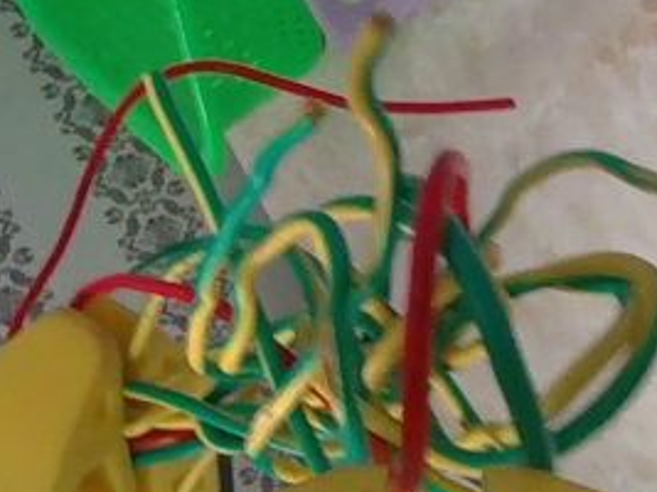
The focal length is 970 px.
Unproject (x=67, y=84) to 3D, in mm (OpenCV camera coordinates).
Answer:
(-220, -139, 840)

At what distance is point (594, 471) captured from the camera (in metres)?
0.517

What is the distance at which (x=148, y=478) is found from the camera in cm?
19.2

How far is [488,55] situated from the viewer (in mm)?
427

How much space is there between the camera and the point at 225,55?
49.3cm

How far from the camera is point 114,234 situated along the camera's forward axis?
0.826 m

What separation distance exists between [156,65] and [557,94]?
34.2 cm

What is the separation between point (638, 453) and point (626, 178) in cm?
16.5

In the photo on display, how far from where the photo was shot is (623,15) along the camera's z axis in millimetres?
342

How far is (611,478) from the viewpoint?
50.5 cm

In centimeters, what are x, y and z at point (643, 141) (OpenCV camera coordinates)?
(12.2, -4.0, 36.4)

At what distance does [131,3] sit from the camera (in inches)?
29.01

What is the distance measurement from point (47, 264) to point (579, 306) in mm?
482

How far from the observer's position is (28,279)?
80.0 centimetres

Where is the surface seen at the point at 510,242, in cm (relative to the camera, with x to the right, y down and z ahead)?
(9.2, -0.2, 48.5)
